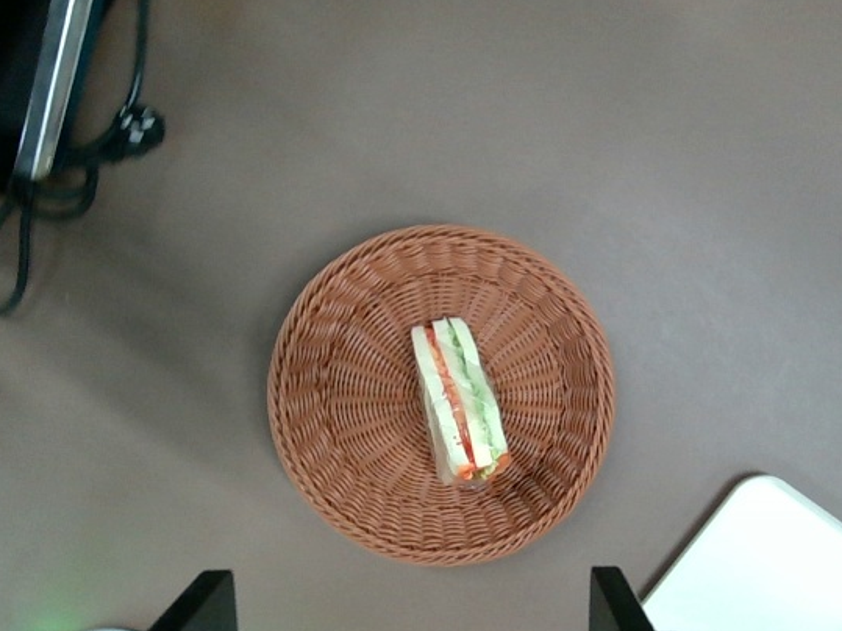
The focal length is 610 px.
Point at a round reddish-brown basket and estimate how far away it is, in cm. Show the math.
Pixel: (344, 399)
Edge pixels: (277, 340), (605, 449)
Size in the image = sqrt((605 - 277)^2 + (449 - 340)^2) = 346 px
Physical size: about 29.2 cm
Depth = focal length * physical size / size in the image = 610 * 29.2 / 346 = 51.5 cm
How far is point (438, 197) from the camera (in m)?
0.533
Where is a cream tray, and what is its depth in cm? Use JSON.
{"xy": [797, 595], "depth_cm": 60.9}
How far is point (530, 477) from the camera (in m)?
0.564
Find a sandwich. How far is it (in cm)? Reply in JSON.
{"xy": [458, 403], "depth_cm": 47.5}
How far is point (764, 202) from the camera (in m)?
0.542
